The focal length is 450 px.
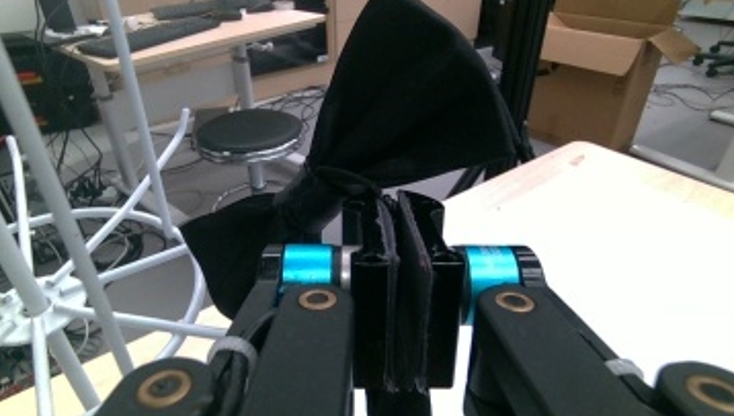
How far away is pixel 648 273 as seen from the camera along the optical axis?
0.454 m

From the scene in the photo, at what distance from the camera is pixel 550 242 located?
494mm

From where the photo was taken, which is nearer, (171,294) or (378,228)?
(378,228)

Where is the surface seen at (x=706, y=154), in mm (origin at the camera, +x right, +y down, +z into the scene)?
(1560, -246, 2119)

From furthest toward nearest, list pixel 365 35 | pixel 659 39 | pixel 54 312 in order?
pixel 659 39
pixel 54 312
pixel 365 35

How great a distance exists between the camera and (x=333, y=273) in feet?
0.274

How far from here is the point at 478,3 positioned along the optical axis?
352.8 centimetres

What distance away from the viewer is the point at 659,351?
14.72 inches

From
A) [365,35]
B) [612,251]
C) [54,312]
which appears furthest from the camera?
[612,251]

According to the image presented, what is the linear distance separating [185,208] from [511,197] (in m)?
1.418

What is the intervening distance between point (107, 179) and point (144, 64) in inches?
32.70

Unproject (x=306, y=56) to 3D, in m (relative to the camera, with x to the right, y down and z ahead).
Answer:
(-0.394, -0.977, 2.853)

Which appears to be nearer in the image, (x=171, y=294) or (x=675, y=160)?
(x=171, y=294)

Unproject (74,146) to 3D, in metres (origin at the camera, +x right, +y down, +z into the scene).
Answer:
(-1.397, -0.294, 2.046)

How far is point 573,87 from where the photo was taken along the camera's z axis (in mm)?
2004

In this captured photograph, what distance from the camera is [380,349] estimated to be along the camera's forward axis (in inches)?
3.26

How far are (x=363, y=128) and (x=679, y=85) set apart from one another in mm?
3590

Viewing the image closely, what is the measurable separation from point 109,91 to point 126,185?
15.24 inches

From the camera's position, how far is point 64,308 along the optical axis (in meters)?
0.128

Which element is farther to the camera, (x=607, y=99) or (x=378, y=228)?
(x=607, y=99)

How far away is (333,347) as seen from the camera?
6.1cm

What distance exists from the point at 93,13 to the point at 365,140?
236.1 cm

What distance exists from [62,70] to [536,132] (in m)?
2.309
